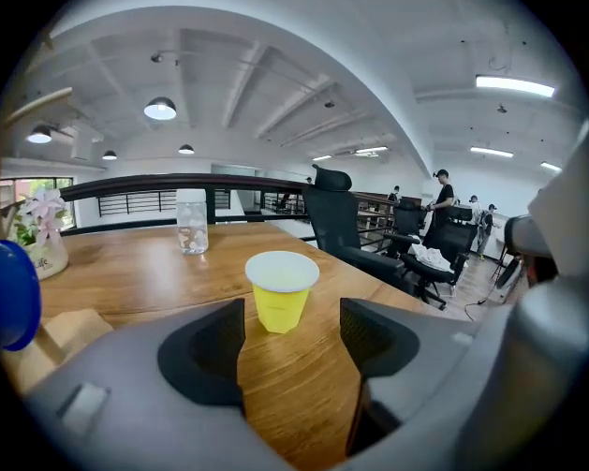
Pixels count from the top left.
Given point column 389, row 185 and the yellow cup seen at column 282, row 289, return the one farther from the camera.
I think point column 389, row 185.

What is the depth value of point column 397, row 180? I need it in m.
Roughly 4.599 metres from the viewpoint.

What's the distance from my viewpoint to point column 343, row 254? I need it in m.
Maybe 0.521 metres.

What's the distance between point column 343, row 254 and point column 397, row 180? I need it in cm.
Close to 603.8 centimetres.

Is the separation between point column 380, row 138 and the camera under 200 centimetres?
nope

